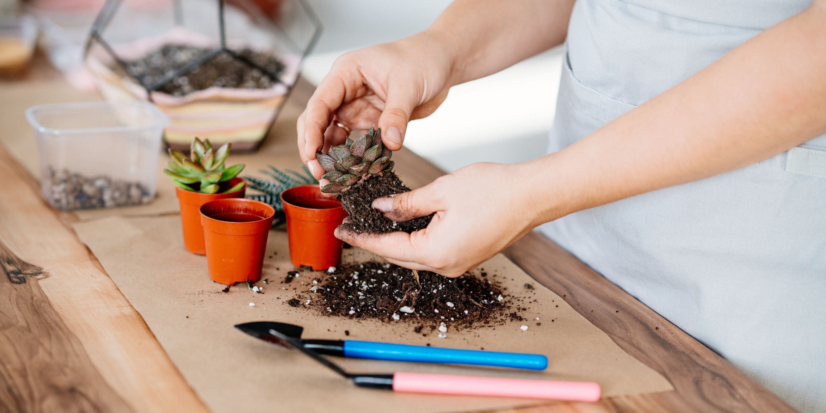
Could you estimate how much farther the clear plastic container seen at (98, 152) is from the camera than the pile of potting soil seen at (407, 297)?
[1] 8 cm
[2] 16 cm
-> [2] 16 cm
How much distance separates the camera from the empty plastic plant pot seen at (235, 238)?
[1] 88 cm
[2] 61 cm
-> [2] 61 cm
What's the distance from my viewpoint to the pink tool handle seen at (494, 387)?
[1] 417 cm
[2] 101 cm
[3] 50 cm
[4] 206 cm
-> [3] 50 cm
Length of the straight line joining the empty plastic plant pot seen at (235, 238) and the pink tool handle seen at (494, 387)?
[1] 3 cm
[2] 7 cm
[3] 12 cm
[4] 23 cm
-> [4] 23 cm
